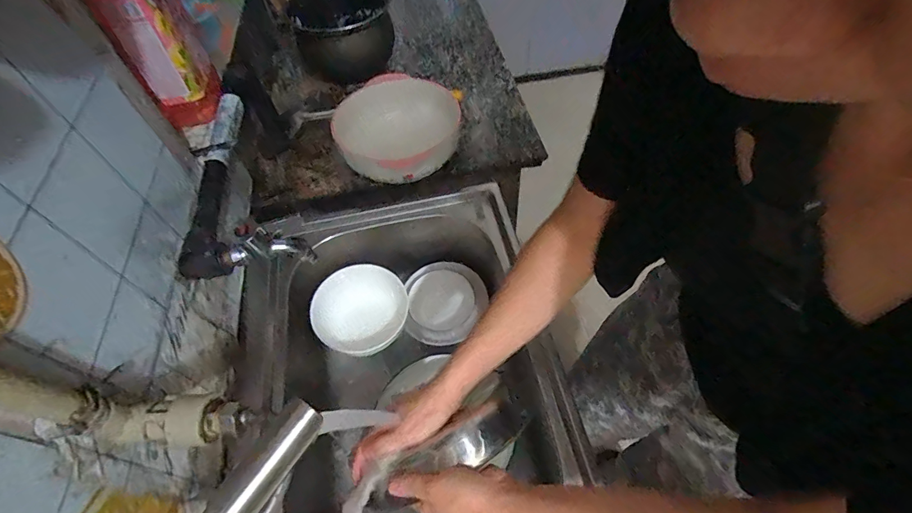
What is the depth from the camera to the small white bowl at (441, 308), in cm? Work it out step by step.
Opposite edges: (445, 261), (445, 346)
Actual size parallel to the image plane ≈ 14.5 cm
Apparent size = 346 - 261 = 85 px
Focal length ≈ 420 px
Distance from the camera = focal length × actual size / apparent size = 420 × 14.5 / 85 = 71.6 cm
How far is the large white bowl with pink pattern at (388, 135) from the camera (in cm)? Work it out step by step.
Opposite edges: (330, 129), (460, 129)
Actual size parallel to the image plane ≈ 21.6 cm
Apparent size = 460 - 330 = 130 px
Distance from the camera = focal length × actual size / apparent size = 420 × 21.6 / 130 = 69.8 cm
